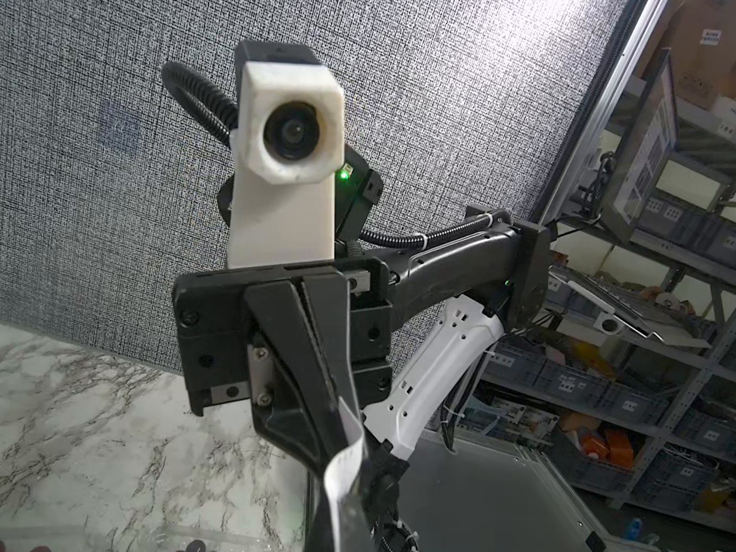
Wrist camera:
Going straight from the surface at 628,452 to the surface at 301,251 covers 277.5 cm.
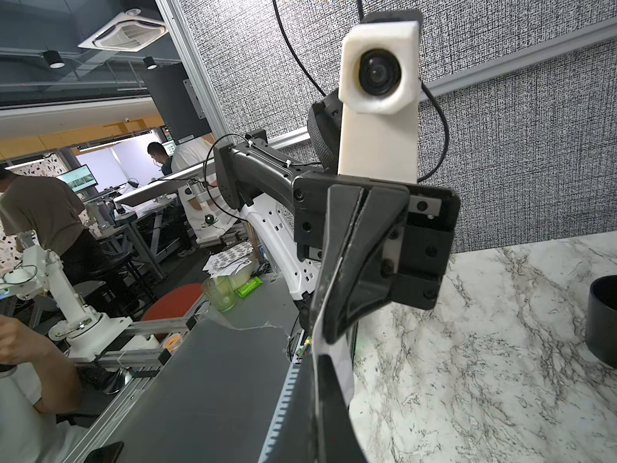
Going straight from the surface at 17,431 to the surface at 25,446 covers 4.7 cm.
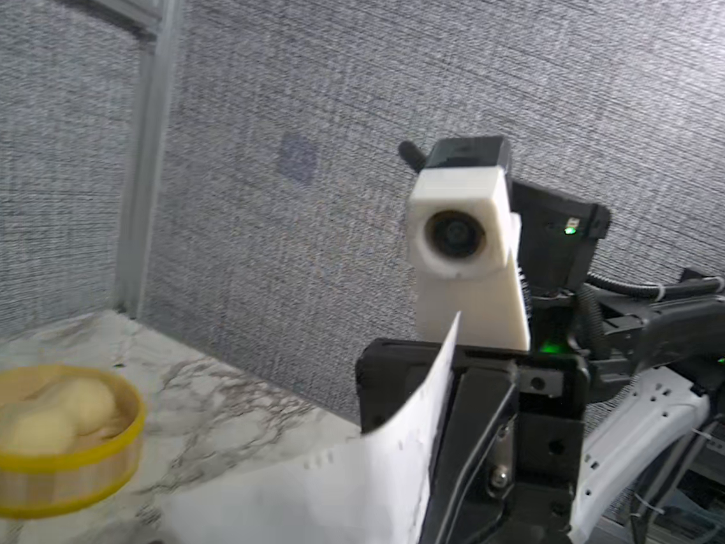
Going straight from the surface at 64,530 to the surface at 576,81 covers 77.2 cm.
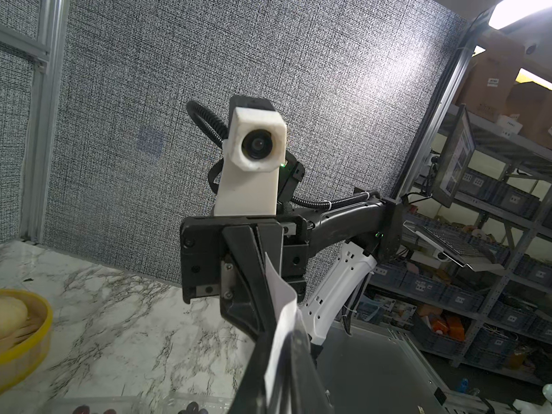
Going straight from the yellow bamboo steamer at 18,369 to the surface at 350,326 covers 77.4 cm.
